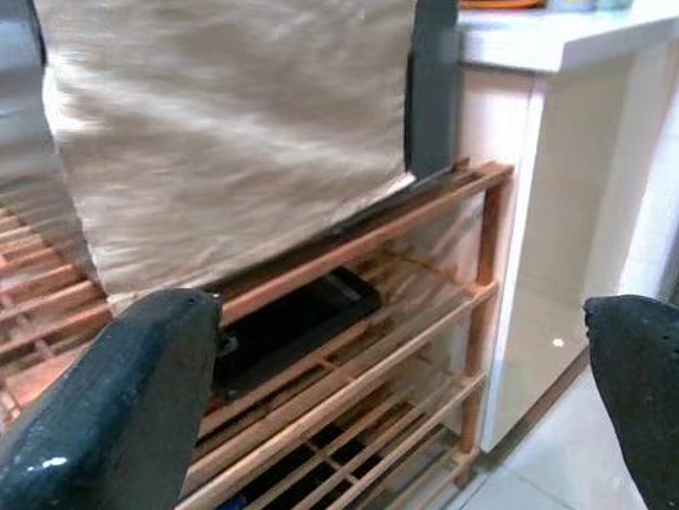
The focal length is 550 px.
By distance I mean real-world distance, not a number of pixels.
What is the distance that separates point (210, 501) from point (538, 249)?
1.810 ft

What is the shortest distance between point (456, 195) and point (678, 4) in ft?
1.979

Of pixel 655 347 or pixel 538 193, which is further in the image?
pixel 538 193

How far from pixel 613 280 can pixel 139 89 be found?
953 mm

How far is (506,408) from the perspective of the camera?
0.906m

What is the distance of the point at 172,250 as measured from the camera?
0.412 metres

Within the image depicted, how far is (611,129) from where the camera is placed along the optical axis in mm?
805

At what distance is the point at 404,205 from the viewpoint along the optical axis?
0.613 meters

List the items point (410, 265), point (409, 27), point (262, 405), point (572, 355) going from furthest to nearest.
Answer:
1. point (572, 355)
2. point (410, 265)
3. point (262, 405)
4. point (409, 27)

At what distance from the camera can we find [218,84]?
39.3 cm

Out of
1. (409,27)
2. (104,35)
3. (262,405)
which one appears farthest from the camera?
(262,405)

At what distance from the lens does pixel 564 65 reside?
2.000ft

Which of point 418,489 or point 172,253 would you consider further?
point 418,489

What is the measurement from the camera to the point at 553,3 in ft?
2.935

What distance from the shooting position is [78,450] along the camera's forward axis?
5.8cm

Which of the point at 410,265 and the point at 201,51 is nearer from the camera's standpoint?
the point at 201,51

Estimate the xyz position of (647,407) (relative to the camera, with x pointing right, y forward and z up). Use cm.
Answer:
(4.6, 7.9, -2.3)

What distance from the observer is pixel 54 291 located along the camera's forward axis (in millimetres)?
508

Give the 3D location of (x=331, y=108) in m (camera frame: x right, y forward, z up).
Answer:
(-0.006, 0.467, 0.126)

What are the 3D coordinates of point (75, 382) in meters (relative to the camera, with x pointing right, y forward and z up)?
(-0.031, 0.066, -0.015)

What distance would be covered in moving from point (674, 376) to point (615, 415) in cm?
2.1

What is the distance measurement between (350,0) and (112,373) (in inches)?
17.16
